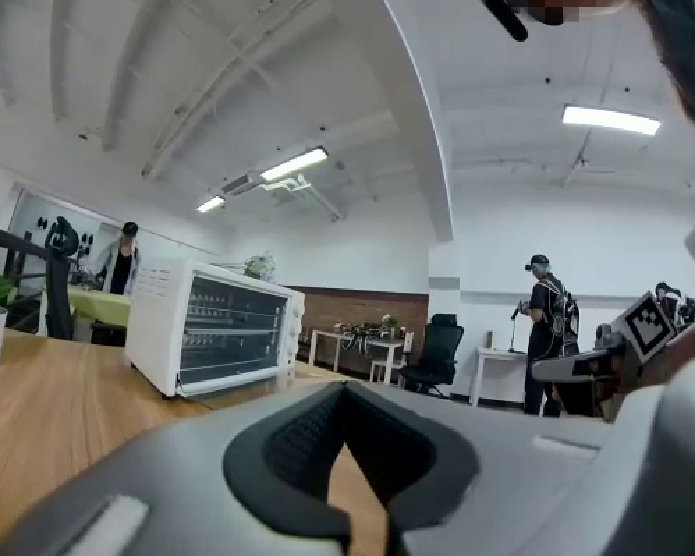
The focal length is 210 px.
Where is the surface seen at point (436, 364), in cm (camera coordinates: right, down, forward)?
(104.3, 100.8, 224.1)

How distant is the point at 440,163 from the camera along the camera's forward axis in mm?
1396

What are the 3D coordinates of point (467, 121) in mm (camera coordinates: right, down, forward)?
(1419, -1846, 1951)

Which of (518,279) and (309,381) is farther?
(518,279)

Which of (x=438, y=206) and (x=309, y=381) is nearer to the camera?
(x=309, y=381)

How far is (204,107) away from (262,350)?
11.238 ft

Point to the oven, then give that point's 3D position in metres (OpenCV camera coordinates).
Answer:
(211,328), at (-0.306, 0.112, 0.413)

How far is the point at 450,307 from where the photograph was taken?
2.635 m

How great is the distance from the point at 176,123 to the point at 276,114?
5.418 feet

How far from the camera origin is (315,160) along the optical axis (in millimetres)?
2517

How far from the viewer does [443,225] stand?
2314mm

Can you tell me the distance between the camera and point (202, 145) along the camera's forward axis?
2.955 metres

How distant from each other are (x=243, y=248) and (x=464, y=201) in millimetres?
5312

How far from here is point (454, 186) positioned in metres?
3.004

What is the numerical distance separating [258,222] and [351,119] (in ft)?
12.576

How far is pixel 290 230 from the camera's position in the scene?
15.155 ft

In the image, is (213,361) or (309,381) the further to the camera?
(309,381)

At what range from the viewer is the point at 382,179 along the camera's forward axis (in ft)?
10.737
